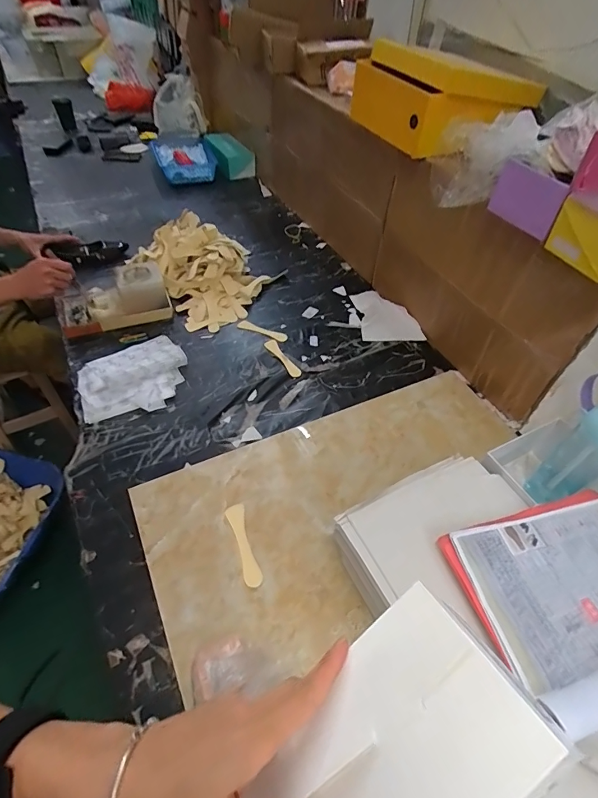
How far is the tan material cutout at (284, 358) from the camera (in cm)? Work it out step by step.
Endpoints: (266, 340), (299, 377)
Real size: about 12.7 cm
Size in the image = sqrt((299 - 266)^2 + (377 - 340)^2) = 50 px
Focal length: about 410 px
Depth = focal length * real size / size in the image = 410 * 12.7 / 50 = 104.1 cm
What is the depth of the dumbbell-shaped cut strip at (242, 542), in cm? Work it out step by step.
Endpoints: (232, 505), (255, 589)
Real size: about 15.2 cm
Size in the image = sqrt((255 - 232)^2 + (589 - 505)^2) = 87 px
Depth = focal length * real size / size in the image = 410 * 15.2 / 87 = 71.6 cm
